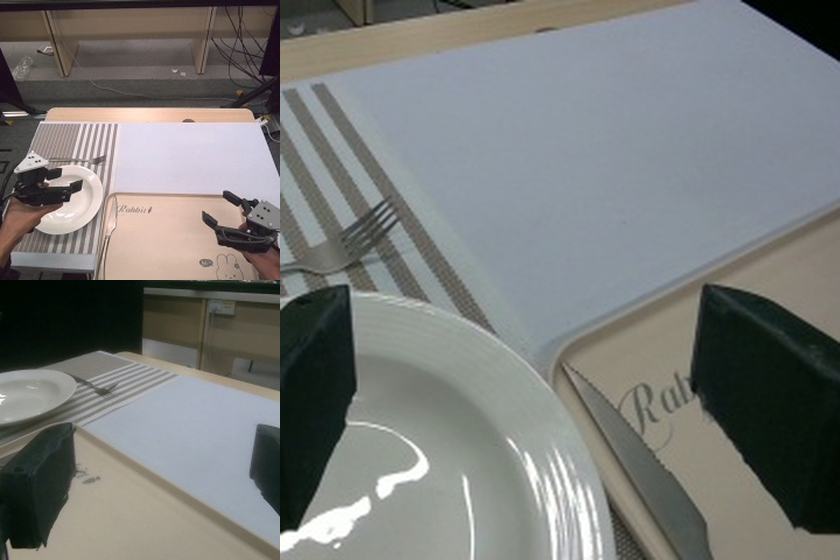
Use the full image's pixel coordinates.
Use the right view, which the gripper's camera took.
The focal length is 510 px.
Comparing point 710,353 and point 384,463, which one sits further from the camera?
point 384,463

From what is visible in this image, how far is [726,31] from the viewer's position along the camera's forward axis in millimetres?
585

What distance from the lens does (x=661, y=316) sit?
0.312 m

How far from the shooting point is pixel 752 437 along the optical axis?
87 millimetres

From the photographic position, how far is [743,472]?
0.265 meters

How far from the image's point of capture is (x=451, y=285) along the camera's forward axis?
29.2cm

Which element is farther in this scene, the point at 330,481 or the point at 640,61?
the point at 640,61

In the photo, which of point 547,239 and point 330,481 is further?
point 547,239

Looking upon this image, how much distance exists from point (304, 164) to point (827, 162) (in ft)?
1.375

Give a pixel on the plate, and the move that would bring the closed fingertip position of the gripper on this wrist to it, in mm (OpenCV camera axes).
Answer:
(456, 465), offset (-38, 75, 107)

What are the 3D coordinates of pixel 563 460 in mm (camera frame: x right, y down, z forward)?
(1, 75, 213)

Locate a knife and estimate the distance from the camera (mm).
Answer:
(635, 465), 250 mm

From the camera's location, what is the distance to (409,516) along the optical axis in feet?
0.680

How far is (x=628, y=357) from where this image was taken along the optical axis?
0.289m

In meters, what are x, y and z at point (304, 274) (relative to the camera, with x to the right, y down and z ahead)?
(-0.146, -0.003, 0.272)

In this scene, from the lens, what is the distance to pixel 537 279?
31.1 centimetres

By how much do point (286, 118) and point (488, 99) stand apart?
0.521 feet

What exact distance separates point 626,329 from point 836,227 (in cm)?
20.4

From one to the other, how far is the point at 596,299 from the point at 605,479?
10.9 centimetres
